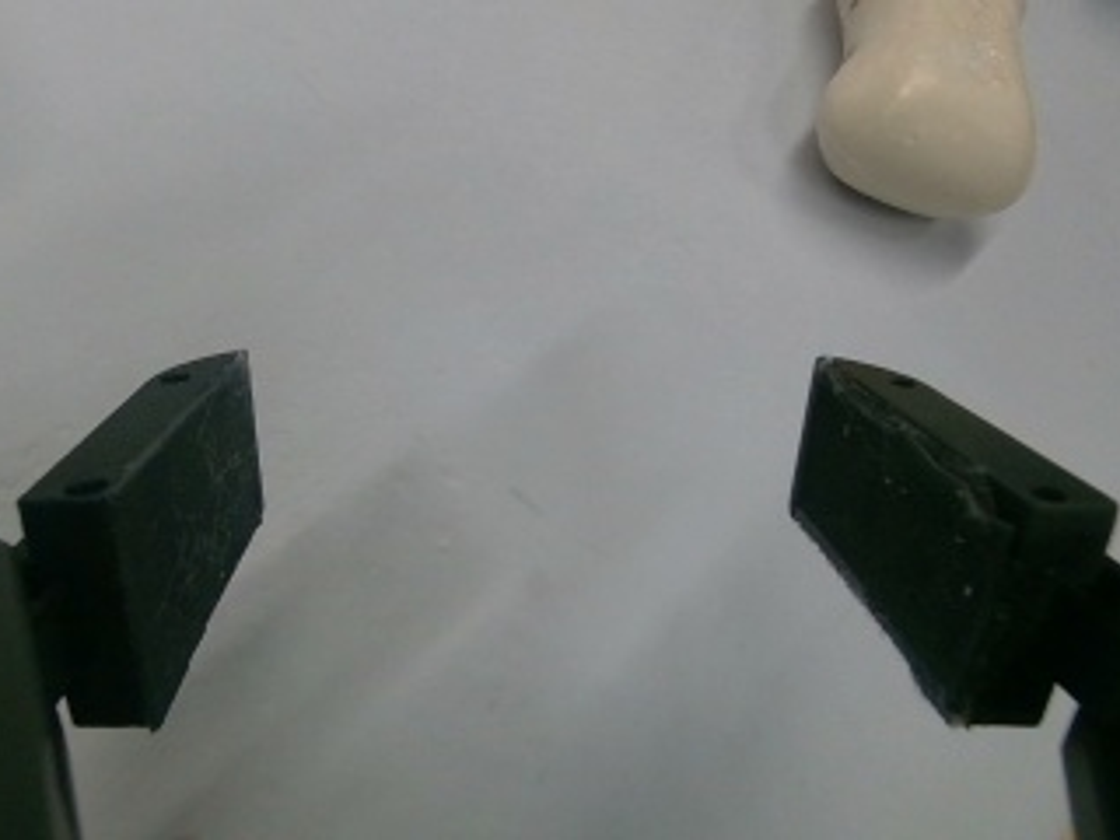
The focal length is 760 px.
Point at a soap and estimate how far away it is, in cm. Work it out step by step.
Pixel: (932, 106)
Opposite edges: (820, 110), (1030, 110)
Span in the image = 1030 - 820 = 210 px
Physical span: about 4.5 cm
Depth = focal length * physical span / span in the image = 760 * 4.5 / 210 = 16.3 cm
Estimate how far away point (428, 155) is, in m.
0.17
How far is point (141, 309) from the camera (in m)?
0.14
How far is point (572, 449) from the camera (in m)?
0.15
